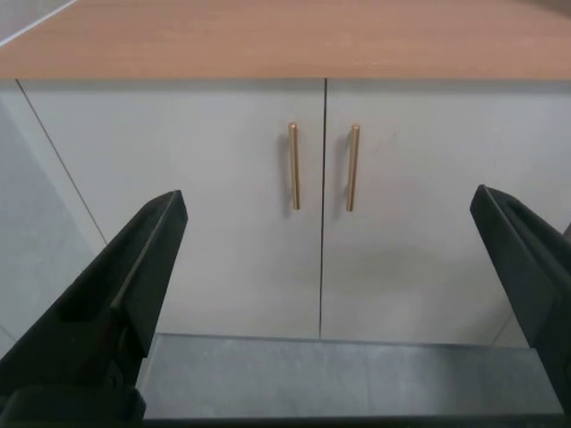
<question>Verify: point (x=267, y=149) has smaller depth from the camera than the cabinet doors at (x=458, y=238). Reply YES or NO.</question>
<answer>YES.</answer>
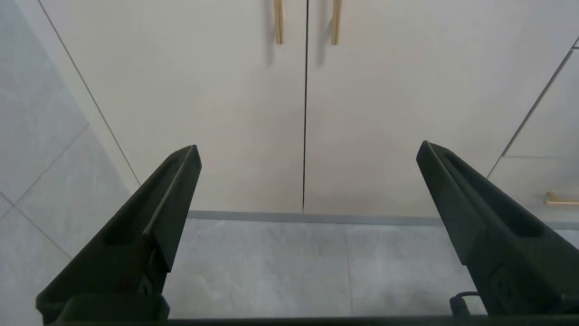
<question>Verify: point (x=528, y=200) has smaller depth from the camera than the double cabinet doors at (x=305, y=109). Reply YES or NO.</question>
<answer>NO.</answer>
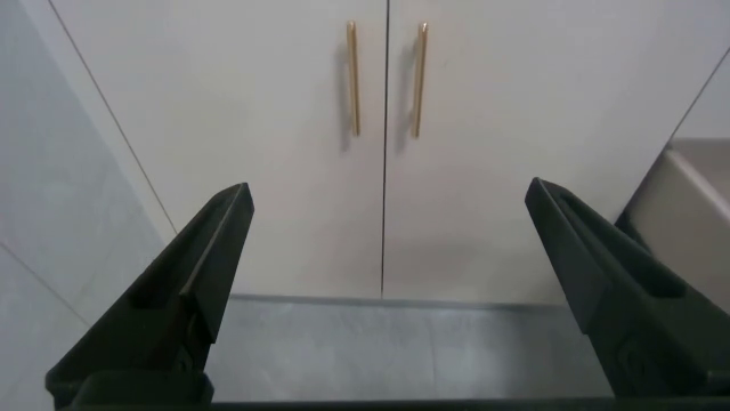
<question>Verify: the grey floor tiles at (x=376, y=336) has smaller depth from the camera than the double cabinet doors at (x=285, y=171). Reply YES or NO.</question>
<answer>NO.</answer>
